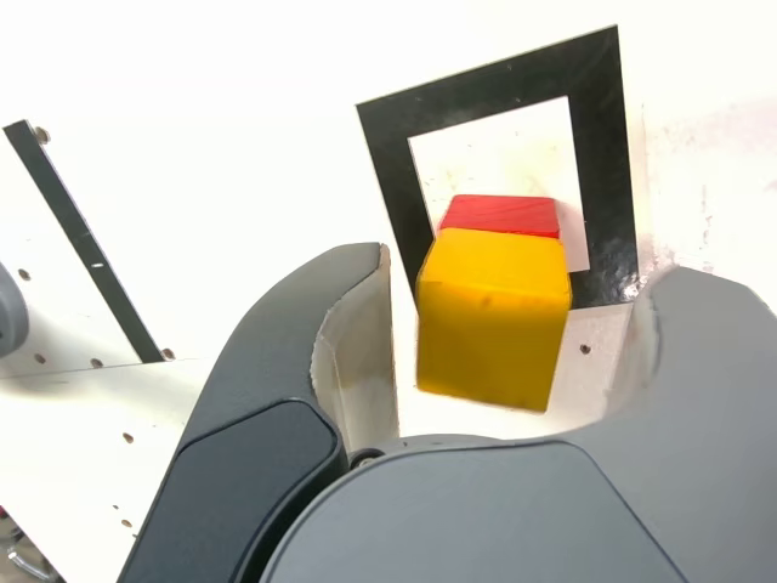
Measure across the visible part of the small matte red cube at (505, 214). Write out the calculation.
Actual span ~ 4.0 cm
Edge pixels: (447, 210), (557, 218)
Span in the image = sqrt((557 - 447)**2 + (218 - 210)**2) = 110 px
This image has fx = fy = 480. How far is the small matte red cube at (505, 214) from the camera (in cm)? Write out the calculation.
Depth = focal length * actual span / span in the image = 480 * 4.0 / 110 = 17.5 cm
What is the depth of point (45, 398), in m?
0.35
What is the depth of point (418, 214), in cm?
20.5
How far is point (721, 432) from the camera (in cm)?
6.0
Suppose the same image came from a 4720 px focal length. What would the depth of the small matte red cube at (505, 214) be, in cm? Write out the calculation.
Depth = focal length * actual span / span in the image = 4720 * 4.0 / 110 = 171.6 cm
